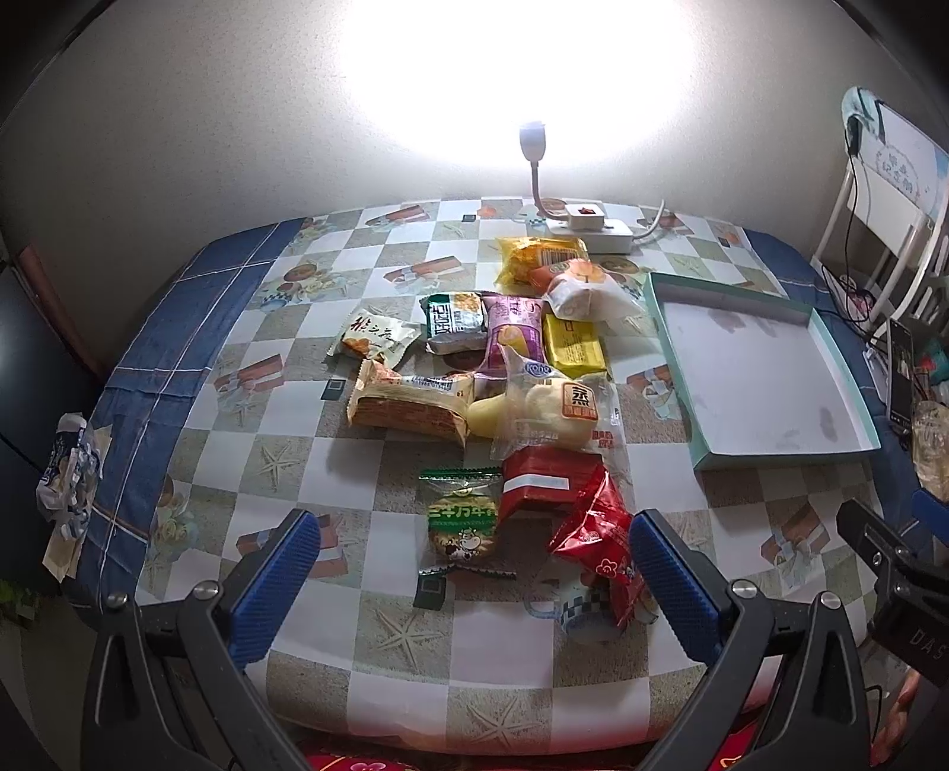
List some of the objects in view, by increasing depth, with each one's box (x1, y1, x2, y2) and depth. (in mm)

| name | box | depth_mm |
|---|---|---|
| red snack packet | [547, 464, 631, 585] | 191 |
| red box | [499, 445, 603, 522] | 228 |
| green snack packet | [419, 468, 502, 563] | 237 |
| clear plastic bread package | [491, 346, 629, 486] | 246 |
| purple snack packet | [477, 294, 546, 381] | 306 |
| clear plastic bread package | [543, 259, 647, 321] | 309 |
| yellow snack packet | [542, 313, 606, 379] | 311 |
| green snack packet | [421, 292, 488, 355] | 328 |
| yellow snack packet | [496, 237, 588, 294] | 364 |
| white power strip | [546, 219, 633, 254] | 407 |

